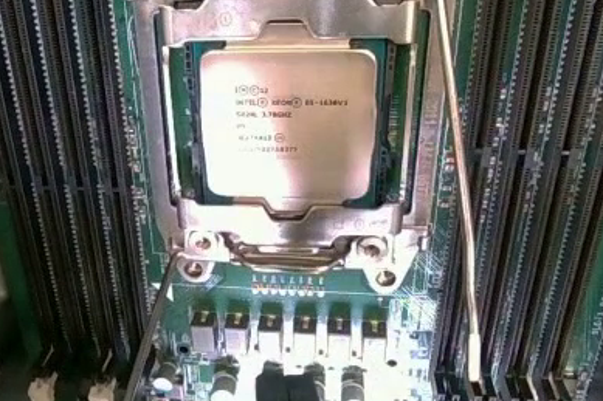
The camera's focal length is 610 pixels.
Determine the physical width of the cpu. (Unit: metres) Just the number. 0.044
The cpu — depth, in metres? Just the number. 0.152
